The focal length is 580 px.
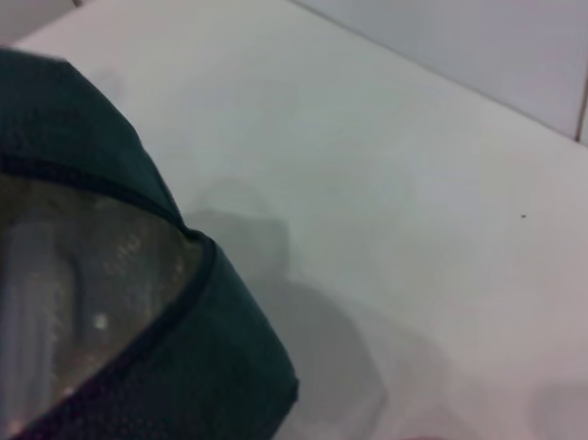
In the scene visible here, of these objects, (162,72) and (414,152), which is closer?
(414,152)

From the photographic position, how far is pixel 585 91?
32.6 cm

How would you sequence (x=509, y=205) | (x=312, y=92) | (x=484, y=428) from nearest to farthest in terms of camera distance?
(x=484, y=428) → (x=509, y=205) → (x=312, y=92)

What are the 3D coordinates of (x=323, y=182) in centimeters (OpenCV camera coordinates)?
(2.0, -2.5, 38.7)

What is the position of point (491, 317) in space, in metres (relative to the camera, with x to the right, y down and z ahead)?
(0.104, 0.052, 0.308)

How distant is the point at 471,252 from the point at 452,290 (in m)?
0.028

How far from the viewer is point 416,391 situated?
29.1cm

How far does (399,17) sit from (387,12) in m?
0.012

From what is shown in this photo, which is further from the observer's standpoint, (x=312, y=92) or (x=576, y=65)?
(x=312, y=92)

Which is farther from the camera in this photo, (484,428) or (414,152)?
(414,152)

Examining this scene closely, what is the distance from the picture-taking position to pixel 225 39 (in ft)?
1.656

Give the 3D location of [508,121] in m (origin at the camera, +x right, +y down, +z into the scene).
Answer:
(0.143, -0.066, 0.386)

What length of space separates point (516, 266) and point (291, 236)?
0.133 m

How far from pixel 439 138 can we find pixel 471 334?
0.144 meters

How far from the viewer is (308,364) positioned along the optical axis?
0.310m

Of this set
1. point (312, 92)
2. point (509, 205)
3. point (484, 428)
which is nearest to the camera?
point (484, 428)

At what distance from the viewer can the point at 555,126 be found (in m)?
0.365

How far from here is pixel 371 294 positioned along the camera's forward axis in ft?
1.078

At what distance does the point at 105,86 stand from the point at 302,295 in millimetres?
279

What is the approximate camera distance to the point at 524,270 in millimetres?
321

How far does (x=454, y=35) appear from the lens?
374mm

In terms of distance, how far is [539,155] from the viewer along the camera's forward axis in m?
0.365

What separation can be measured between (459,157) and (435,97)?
0.059 metres
